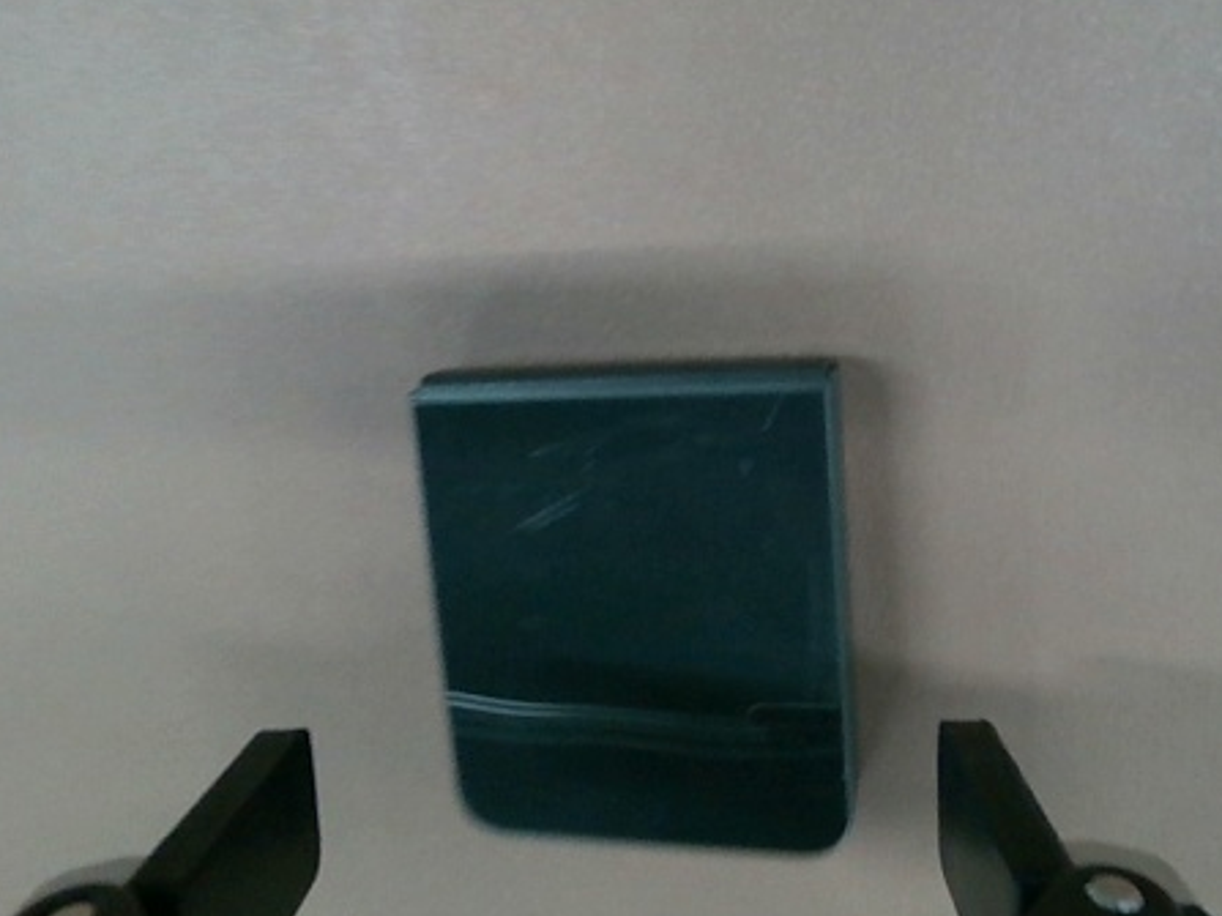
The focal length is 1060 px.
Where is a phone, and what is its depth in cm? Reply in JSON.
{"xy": [635, 600], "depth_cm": 16.9}
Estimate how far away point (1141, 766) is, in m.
0.174
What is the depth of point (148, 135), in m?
0.196
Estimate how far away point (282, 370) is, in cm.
19.7
